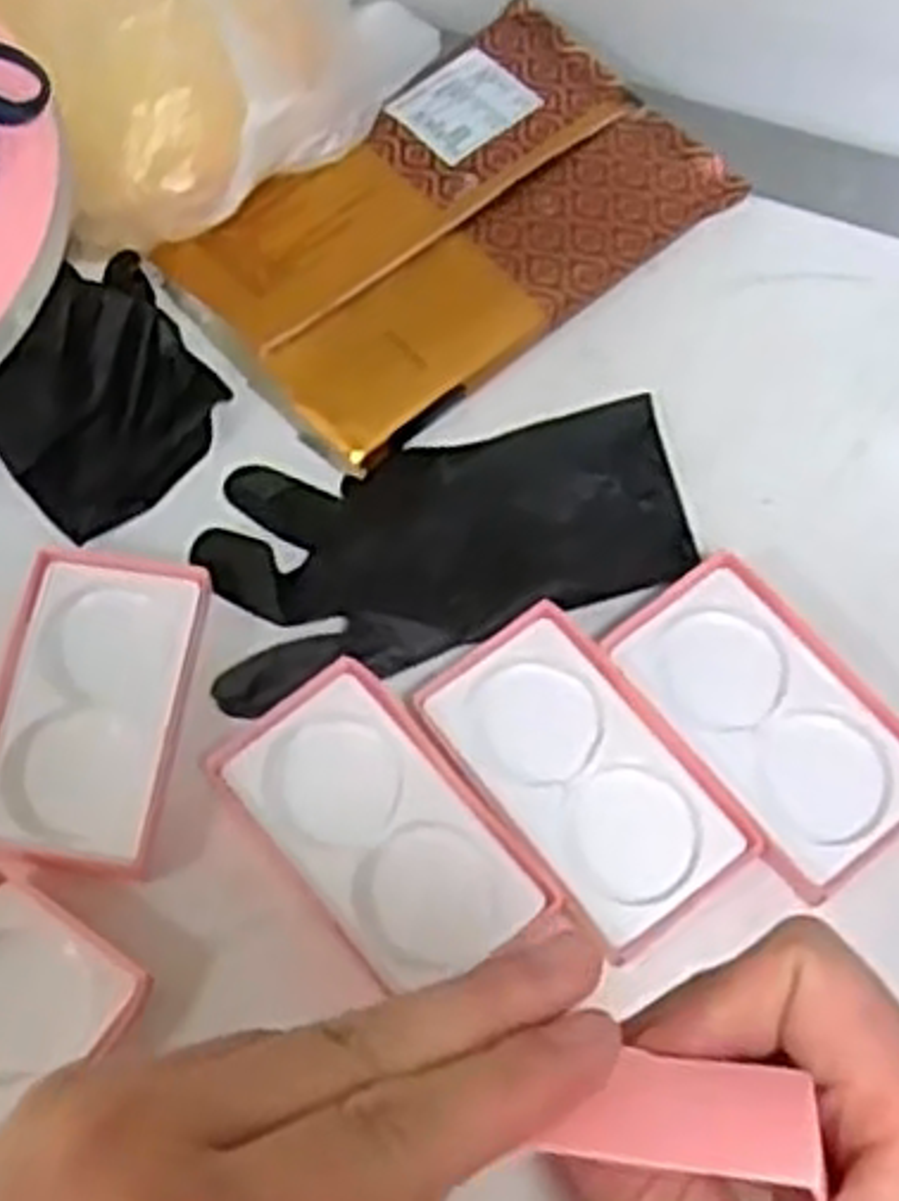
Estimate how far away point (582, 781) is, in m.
0.649
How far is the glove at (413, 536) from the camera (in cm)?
71.9
